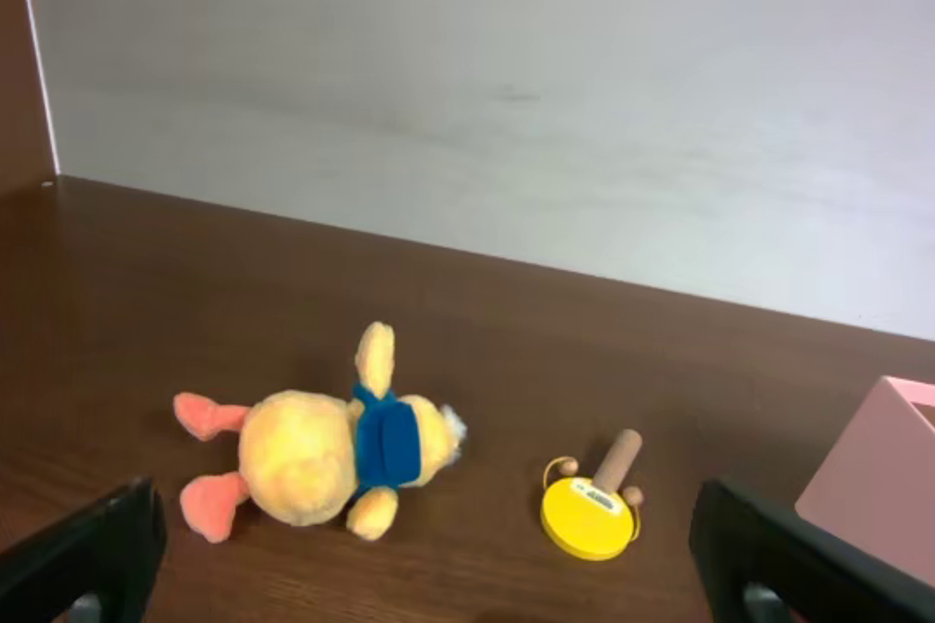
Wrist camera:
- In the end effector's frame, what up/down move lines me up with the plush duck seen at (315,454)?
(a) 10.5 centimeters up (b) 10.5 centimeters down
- b
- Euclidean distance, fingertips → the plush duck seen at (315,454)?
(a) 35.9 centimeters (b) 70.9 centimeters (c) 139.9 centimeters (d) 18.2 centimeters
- d
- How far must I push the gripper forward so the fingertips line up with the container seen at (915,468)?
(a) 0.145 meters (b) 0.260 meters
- a
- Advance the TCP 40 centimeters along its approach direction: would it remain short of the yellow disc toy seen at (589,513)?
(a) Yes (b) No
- b
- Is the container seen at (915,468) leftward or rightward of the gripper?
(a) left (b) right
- b
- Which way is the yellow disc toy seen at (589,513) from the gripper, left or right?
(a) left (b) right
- b
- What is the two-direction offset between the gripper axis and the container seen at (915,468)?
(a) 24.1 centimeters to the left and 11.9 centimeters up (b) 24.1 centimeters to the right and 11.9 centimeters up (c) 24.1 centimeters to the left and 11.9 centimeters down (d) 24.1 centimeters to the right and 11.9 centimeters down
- d
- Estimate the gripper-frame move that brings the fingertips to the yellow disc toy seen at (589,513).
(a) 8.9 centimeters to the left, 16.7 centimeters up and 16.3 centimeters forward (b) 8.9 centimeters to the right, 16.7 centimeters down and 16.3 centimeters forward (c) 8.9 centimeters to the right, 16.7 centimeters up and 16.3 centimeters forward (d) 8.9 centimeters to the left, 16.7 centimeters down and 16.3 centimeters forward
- b
